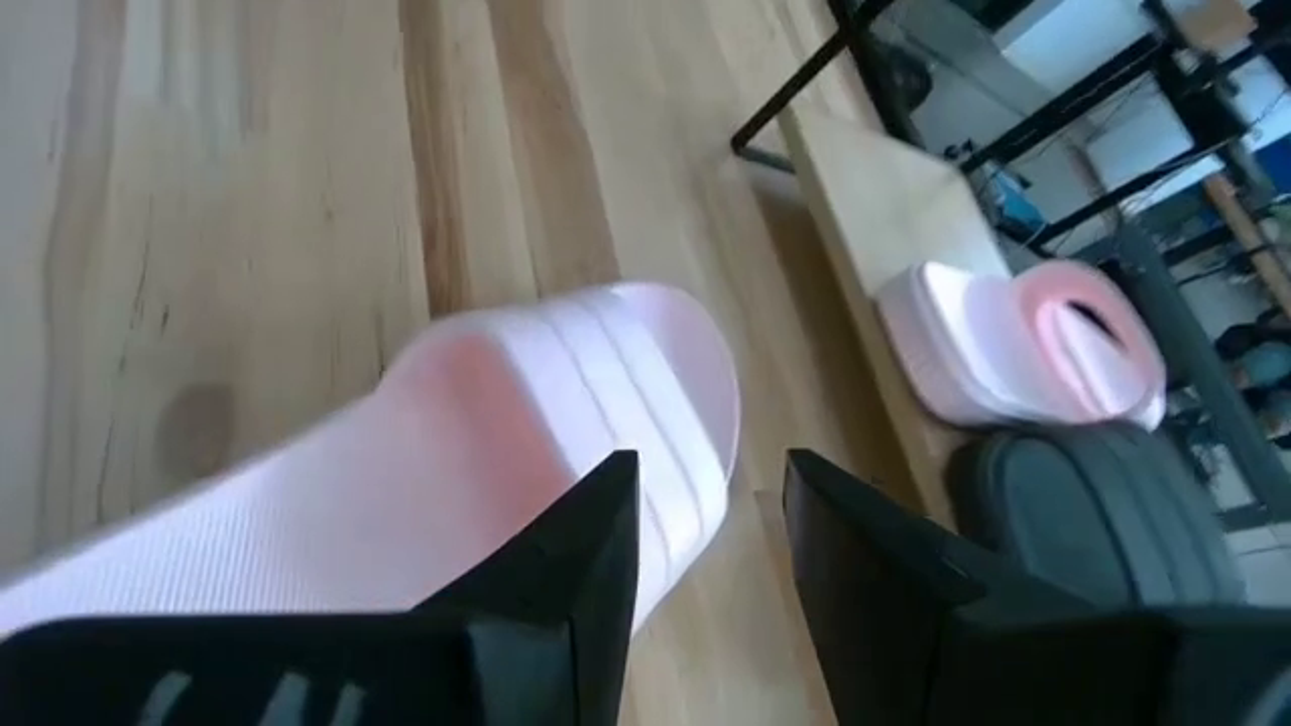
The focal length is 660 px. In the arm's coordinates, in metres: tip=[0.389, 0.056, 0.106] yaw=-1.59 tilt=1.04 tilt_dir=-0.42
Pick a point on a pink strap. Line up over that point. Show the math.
Pink strap: at (565, 436)
Spot straight below the gripper: (473, 605)
Gap right in the image ≈ -0.004 m
Gap up in the image ≈ 0.029 m
Image right, in the arm's axes = (cos(yaw), sin(yaw)) = (cos(-1.59), sin(-1.59)) = (-0.019, -1.000)
Image up, in the arm's axes = (-sin(yaw), cos(yaw)) = (1.000, -0.019)
Move = gap right × image right + gap up × image up = -0.004 × (-0.019, -1.000) + 0.029 × (1.000, -0.019) = (0.029, 0.003) m
Goal = tip + move = (0.389, 0.056) + (0.029, 0.003) = (0.418, 0.059) m
Length of the move = √(0.029² + 0.003²) = 0.029 m
Lined up before moving (within 0.02 m)? 0.029 ≥ 0.02, so no
